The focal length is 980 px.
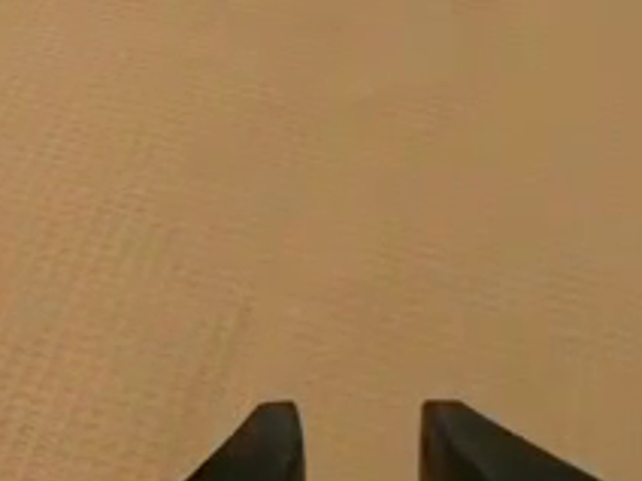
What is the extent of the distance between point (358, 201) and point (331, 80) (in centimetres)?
4.4

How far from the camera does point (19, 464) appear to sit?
0.605ft

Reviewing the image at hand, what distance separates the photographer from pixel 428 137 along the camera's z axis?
0.26m

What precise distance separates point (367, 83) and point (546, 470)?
193 mm

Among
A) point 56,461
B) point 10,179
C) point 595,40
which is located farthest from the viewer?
point 595,40

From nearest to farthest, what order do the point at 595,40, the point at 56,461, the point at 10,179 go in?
the point at 56,461 → the point at 10,179 → the point at 595,40

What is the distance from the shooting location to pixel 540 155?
0.842 ft

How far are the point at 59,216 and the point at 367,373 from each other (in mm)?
81

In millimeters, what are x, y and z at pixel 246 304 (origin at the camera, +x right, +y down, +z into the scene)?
(-17, 14, 216)

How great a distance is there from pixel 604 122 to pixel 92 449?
0.16 metres

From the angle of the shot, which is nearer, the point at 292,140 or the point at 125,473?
the point at 125,473

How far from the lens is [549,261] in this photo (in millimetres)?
233

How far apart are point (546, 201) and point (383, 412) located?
0.251 feet

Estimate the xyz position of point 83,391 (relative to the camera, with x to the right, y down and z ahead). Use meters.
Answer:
(-0.049, 0.031, 0.196)

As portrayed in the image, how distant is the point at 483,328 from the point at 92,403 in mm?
86

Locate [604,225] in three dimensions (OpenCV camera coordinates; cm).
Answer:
(6.8, -0.3, 24.3)

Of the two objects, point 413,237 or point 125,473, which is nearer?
point 125,473

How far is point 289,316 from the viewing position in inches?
8.46

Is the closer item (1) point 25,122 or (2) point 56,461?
(2) point 56,461

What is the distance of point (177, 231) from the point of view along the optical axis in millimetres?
227

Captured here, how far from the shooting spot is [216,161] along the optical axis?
242mm

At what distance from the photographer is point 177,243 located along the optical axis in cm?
22.4

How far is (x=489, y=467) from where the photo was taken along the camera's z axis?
86 millimetres
